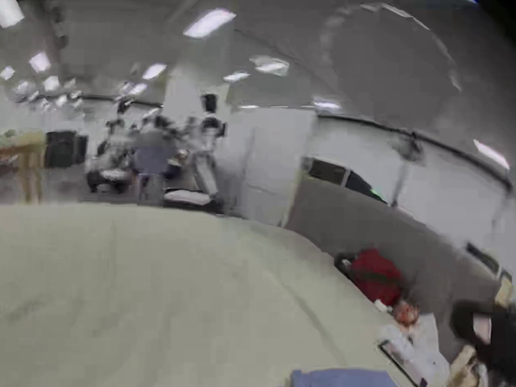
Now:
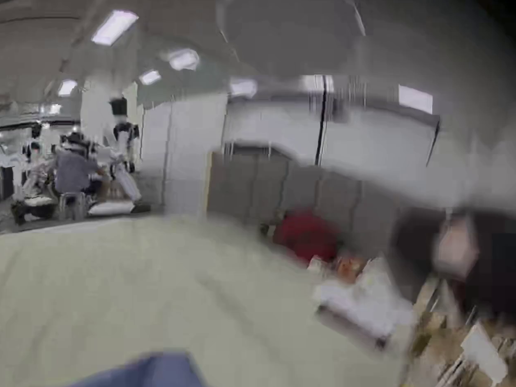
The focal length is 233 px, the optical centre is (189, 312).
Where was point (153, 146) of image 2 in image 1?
[237, 146]
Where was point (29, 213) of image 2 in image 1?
[102, 184]
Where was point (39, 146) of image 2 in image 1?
[122, 122]
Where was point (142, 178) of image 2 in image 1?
[222, 174]
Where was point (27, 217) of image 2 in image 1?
[99, 188]
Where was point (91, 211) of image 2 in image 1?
[167, 196]
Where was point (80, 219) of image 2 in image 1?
[154, 201]
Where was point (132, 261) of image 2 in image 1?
[232, 264]
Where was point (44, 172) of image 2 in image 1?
[124, 149]
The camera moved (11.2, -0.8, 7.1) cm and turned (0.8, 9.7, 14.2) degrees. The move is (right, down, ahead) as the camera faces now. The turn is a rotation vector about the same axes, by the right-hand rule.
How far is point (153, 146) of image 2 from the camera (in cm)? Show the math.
Same point in image 1: (237, 146)
Lens distortion: too large to triangulate
Depth by eye: about 300.7 cm
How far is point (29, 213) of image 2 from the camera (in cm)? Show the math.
Same point in image 1: (102, 184)
Lens distortion: too large to triangulate
Depth by eye: about 269.3 cm
